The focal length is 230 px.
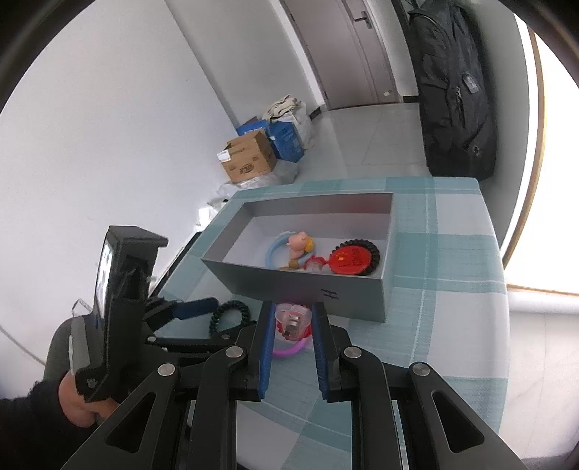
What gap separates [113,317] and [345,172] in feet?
4.056

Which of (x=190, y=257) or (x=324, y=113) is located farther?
(x=324, y=113)

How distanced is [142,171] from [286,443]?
115.9 cm

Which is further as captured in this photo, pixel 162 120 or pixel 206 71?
pixel 206 71

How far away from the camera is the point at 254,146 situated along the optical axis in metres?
1.132

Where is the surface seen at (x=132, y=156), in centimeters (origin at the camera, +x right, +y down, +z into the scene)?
(-74.9, -38.8, 83.9)

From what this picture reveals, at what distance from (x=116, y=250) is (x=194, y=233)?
1166 millimetres

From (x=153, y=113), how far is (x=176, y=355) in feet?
3.972

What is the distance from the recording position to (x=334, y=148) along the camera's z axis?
4.858 feet

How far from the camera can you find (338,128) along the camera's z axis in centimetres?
175.8

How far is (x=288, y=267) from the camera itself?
249 mm

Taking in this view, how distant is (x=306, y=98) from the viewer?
2.102 metres

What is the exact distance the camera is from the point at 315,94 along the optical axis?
87.57 inches

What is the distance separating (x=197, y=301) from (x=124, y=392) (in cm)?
13.9

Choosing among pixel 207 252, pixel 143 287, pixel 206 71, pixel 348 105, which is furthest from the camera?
pixel 348 105

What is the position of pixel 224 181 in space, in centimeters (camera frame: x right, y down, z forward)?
(-39.9, -33.0, 132.1)

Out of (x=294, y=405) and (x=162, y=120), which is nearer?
(x=294, y=405)

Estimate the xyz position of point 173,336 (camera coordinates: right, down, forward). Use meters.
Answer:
(-0.151, 0.127, 0.241)

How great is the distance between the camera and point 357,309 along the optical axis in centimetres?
16.6

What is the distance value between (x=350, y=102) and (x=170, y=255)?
7.689 ft

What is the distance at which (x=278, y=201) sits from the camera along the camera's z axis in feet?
0.844

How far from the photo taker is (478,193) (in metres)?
0.214

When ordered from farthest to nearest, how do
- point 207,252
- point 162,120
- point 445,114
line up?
point 162,120 → point 445,114 → point 207,252
